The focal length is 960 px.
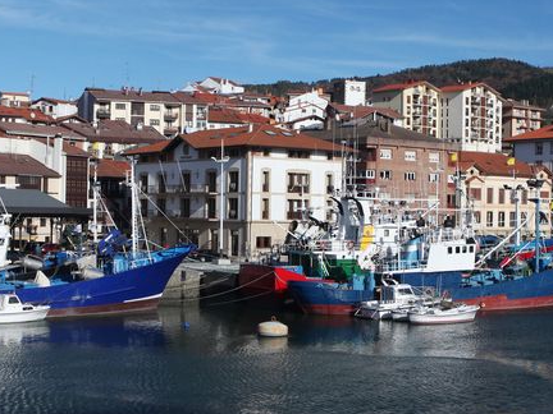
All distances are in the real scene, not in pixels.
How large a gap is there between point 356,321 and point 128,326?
9.34 meters

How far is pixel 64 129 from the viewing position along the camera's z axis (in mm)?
76630

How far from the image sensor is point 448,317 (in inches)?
1521

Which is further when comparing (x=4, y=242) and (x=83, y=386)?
(x=4, y=242)

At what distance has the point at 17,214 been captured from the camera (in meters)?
55.2

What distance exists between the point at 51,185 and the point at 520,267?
33.1 metres

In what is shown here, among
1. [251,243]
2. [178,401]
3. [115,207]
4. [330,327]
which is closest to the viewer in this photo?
[178,401]

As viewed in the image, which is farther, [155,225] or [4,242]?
[155,225]

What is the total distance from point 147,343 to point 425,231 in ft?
54.6

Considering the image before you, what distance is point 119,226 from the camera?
67.1 meters

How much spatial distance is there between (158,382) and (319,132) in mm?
49436

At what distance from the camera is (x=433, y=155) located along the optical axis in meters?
70.5

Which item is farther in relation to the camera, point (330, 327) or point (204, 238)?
point (204, 238)

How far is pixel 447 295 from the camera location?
1642 inches

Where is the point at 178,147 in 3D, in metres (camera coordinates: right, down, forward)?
(-6.69, -4.07, 65.49)

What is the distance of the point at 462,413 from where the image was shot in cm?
2308

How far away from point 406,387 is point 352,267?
1812cm

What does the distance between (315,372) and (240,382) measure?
2.67 m

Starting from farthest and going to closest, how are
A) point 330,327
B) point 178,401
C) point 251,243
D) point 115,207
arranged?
point 115,207 > point 251,243 > point 330,327 > point 178,401

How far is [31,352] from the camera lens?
3156 cm

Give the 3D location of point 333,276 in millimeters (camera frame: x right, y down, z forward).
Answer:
(2645, 3232, 44243)

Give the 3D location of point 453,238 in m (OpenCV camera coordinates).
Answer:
(8.43, 1.49, 45.25)

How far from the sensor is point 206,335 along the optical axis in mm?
36091
